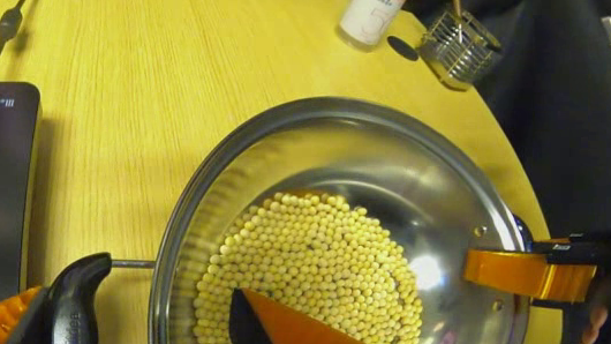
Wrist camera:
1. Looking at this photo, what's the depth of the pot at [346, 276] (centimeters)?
23.4 centimeters
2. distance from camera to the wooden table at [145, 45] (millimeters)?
286 millimeters
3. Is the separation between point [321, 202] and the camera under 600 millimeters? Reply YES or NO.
YES
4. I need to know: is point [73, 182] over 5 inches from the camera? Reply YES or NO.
YES
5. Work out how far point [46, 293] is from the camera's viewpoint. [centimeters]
10.9 centimeters
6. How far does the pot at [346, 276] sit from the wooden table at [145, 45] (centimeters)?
26.8 centimeters
